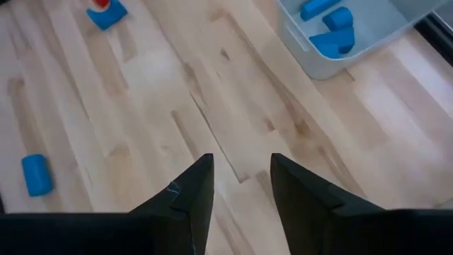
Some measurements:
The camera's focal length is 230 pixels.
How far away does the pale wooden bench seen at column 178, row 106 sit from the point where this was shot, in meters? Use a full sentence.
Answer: Measured from the camera, the pale wooden bench seen at column 178, row 106 is 0.380 m away.
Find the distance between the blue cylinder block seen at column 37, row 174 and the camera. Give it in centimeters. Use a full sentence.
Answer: From where the picture was taken, the blue cylinder block seen at column 37, row 174 is about 35.7 cm away.
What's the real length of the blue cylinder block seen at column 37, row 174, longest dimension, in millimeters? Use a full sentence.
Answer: The real-world length of the blue cylinder block seen at column 37, row 174 comes to approximately 68 mm.
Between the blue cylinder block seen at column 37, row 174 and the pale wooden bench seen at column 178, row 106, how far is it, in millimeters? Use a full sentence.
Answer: As the crow flies, the pale wooden bench seen at column 178, row 106 to the blue cylinder block seen at column 37, row 174 is 243 mm.
